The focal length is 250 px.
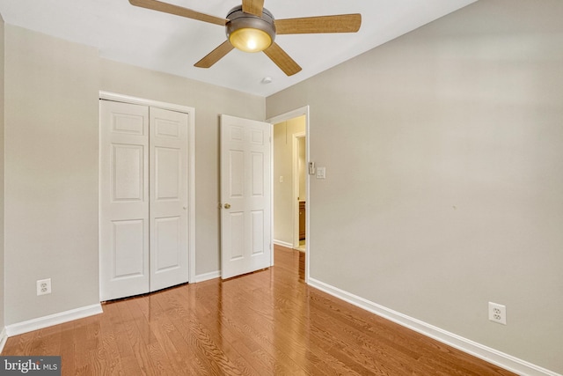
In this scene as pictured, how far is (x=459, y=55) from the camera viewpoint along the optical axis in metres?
1.87

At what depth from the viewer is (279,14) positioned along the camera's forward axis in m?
1.95

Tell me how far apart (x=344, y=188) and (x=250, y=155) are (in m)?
1.42

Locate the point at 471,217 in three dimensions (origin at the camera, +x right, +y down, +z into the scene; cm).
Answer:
(138, 21, 182)

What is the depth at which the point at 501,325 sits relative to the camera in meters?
1.69

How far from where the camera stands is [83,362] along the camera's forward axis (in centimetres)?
171

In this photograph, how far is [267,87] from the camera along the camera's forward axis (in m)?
3.40

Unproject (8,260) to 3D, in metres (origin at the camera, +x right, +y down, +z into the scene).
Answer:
(-2.18, 0.58, 2.01)

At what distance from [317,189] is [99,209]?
2311 mm

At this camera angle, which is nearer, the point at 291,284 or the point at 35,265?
the point at 35,265

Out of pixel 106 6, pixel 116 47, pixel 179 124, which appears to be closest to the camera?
pixel 106 6

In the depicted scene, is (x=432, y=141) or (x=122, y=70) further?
(x=122, y=70)

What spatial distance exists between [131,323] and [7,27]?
2.62 metres

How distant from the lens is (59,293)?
86.8 inches

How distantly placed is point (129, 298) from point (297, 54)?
3075mm

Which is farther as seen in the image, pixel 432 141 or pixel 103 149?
pixel 103 149

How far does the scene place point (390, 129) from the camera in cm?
230

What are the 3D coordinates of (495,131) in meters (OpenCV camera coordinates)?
(1.46, -0.38, 1.71)

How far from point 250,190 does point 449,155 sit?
7.61ft

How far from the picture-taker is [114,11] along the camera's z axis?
189cm

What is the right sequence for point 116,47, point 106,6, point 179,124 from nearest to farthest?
point 106,6, point 116,47, point 179,124

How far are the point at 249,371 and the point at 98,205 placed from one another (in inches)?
79.1

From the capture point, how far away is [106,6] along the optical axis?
1.85 meters
